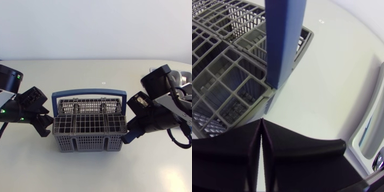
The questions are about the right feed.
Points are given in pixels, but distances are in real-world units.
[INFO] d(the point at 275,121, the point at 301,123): 4.6 cm.
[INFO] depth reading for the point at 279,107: 20.9 cm.
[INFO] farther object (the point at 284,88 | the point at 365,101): The point at 365,101.
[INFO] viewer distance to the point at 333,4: 42.2 cm.
